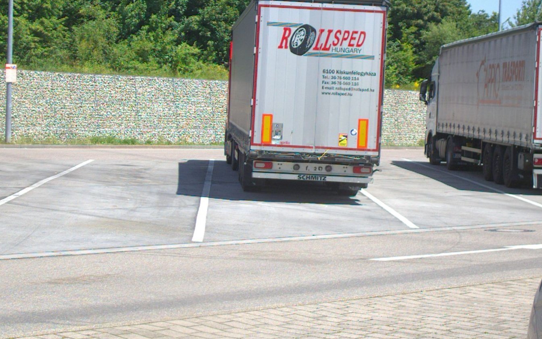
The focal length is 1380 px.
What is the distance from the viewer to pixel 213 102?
55.4 m

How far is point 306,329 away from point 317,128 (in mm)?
17289

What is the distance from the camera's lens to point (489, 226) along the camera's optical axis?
76.9 feet

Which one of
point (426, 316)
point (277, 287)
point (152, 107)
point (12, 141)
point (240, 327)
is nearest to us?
point (240, 327)

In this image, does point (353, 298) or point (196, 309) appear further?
point (353, 298)

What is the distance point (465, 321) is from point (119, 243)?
29.1 ft

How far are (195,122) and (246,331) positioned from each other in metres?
45.4

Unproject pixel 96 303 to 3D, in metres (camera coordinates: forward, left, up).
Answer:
(11.80, 1.49, -1.14)

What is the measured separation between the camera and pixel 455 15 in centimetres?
7110

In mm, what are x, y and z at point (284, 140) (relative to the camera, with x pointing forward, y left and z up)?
(26660, -255, 552)

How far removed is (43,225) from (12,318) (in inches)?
380

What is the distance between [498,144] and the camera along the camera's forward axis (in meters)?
38.3

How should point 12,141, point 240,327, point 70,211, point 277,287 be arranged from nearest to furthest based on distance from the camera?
point 240,327
point 277,287
point 70,211
point 12,141

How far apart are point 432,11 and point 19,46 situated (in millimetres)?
26448

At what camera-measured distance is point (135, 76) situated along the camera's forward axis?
5269cm

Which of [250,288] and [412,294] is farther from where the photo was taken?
[250,288]

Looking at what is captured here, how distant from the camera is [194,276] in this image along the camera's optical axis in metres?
14.4

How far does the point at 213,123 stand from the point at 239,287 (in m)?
42.4

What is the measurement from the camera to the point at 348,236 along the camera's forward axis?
2047 centimetres

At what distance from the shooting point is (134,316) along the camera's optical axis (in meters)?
11.0

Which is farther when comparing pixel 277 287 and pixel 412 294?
pixel 277 287

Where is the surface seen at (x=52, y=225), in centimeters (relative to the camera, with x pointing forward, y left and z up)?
(2024, 320, -82)

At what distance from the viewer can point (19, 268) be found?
49.2ft
